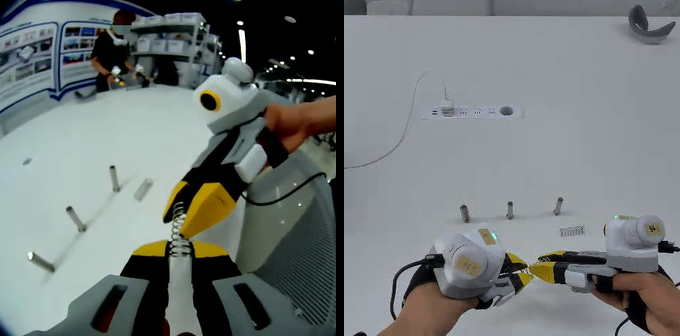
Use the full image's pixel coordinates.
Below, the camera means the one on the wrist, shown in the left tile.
The surface at x=86, y=82: less than 900 millimeters from camera? Return a boolean. false
What distance is there between the surface at x=68, y=99 and the surface at x=264, y=194? about 2521 millimeters
What's the depth to the surface at x=71, y=71? about 1496 millimeters
Roughly how far is the surface at x=111, y=219 from the surface at x=115, y=222 in the actual scene? about 9 millimeters
